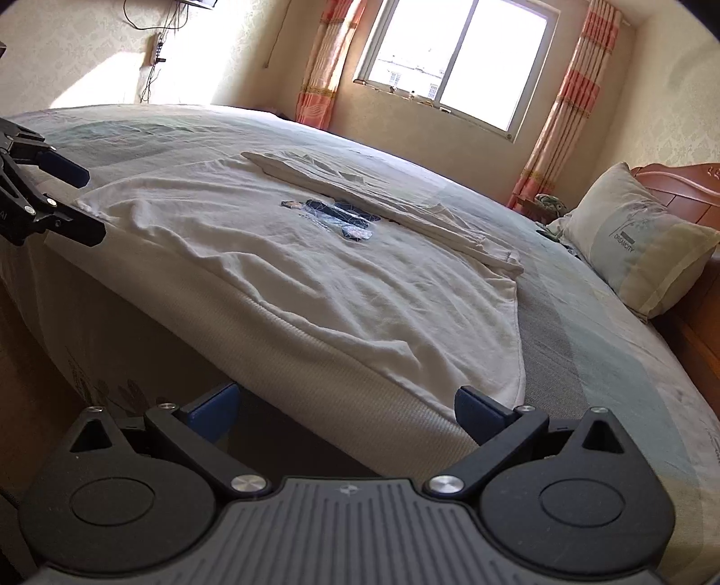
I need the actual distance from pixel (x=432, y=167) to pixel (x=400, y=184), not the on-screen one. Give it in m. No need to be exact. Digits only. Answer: 2.00
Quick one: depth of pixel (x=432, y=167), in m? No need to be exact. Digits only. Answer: 2.43
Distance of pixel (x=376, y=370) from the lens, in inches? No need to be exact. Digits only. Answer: 7
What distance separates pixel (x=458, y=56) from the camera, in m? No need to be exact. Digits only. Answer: 2.04
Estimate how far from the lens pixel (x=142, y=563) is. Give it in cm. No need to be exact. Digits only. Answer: 3
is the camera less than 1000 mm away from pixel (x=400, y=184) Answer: Yes.
